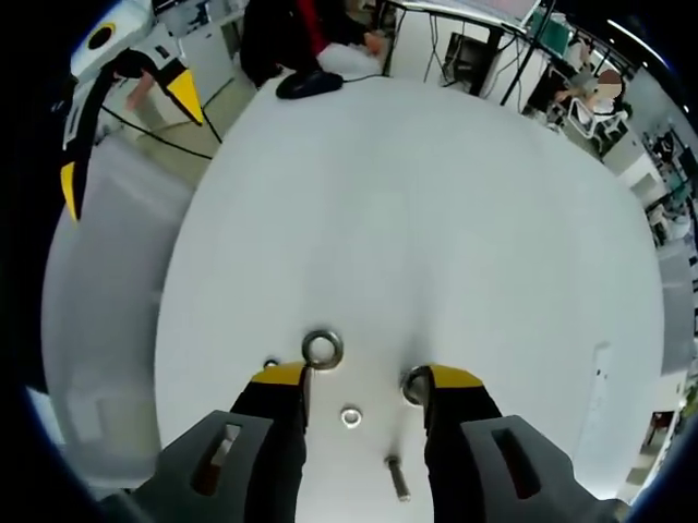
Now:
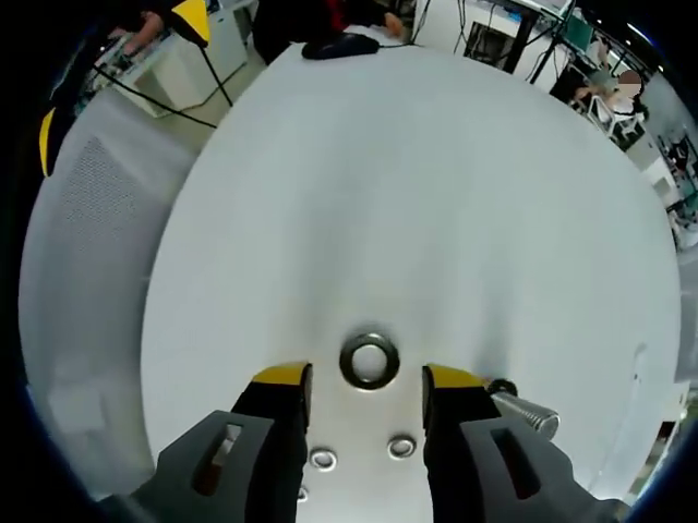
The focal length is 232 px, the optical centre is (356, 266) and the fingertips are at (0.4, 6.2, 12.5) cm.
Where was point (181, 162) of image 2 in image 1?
[181, 198]
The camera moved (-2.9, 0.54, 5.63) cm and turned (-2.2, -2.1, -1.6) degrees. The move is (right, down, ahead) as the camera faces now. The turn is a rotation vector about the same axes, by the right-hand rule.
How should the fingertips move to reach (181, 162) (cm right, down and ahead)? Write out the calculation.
In image 1: (181, 198)
Lens distortion: too large to triangulate
Depth by eye ≈ 17.2 cm
Right of the camera ≈ -18.3 cm
Down from the camera ≈ -10.8 cm
Offset = (right, down, depth) - fingertips = (-18.3, -10.8, 17.2) - (0.4, 6.2, 12.5) = (-18.7, -17.0, 4.7) cm
Is that point where the fingertips would close? no
